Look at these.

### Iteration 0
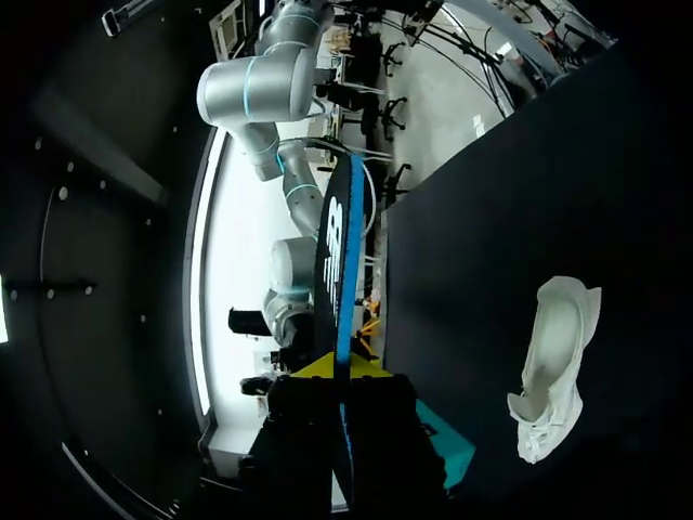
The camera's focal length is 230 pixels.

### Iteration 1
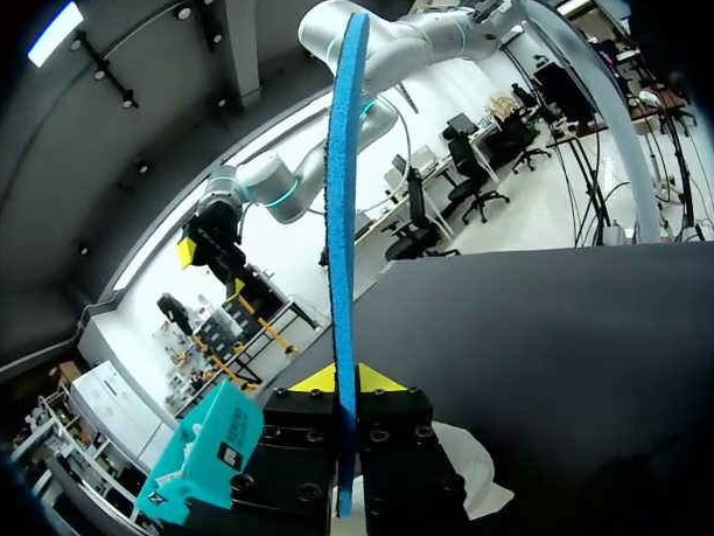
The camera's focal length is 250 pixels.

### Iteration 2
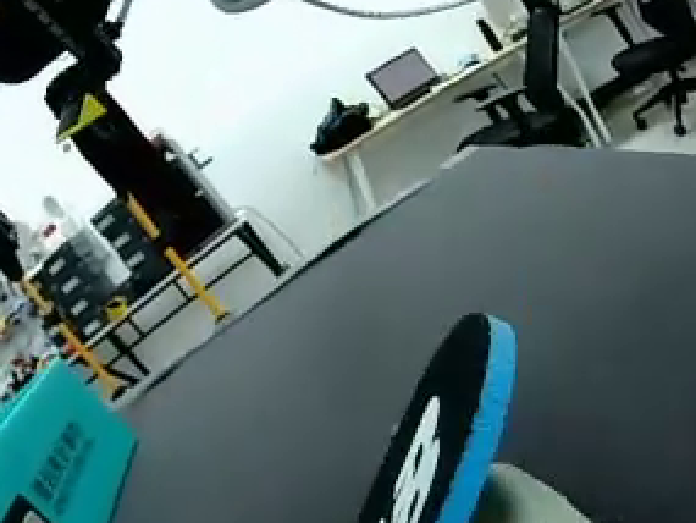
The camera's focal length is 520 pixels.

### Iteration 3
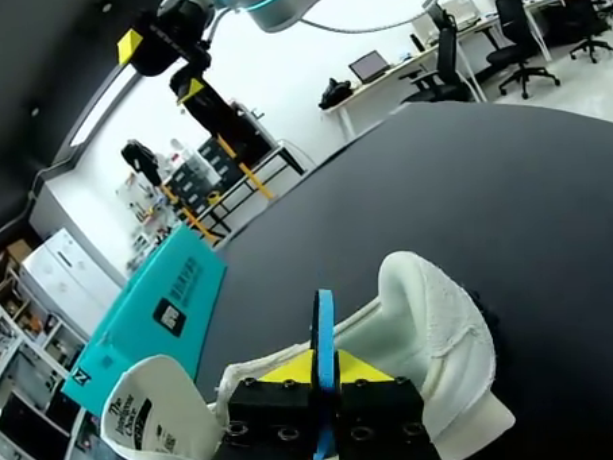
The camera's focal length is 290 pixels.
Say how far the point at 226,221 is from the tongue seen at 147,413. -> 3.32 m.
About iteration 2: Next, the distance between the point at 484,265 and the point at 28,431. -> 0.49 m.
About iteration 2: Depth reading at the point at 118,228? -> 2.54 m.
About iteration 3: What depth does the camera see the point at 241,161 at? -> 2.38 m.
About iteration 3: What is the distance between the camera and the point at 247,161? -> 2.45 m.
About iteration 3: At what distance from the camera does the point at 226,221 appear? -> 3.30 m.
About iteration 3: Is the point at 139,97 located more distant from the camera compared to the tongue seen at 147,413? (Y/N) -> Y.
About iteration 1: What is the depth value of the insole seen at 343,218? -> 0.06 m.
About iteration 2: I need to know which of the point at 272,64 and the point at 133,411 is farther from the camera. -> The point at 272,64.
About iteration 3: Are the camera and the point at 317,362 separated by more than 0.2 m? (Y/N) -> N.
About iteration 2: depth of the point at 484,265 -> 0.47 m.
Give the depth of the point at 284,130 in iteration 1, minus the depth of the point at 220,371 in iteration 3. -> 2.52 m.
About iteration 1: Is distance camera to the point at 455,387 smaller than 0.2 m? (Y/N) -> N.
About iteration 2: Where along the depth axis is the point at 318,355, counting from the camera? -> 0.52 m.
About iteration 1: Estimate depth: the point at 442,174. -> 3.12 m.
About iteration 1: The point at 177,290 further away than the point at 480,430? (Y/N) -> Y.
